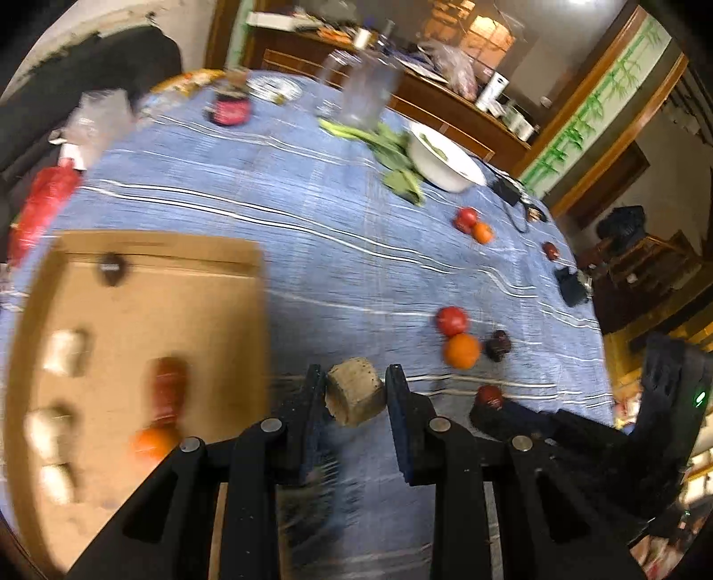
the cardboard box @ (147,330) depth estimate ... 15.7 centimeters
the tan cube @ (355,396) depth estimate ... 10.6 centimeters
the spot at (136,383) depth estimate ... 13.6 centimeters
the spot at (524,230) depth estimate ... 47.1 centimeters
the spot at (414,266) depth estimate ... 28.9 centimeters
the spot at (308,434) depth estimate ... 7.8 centimeters
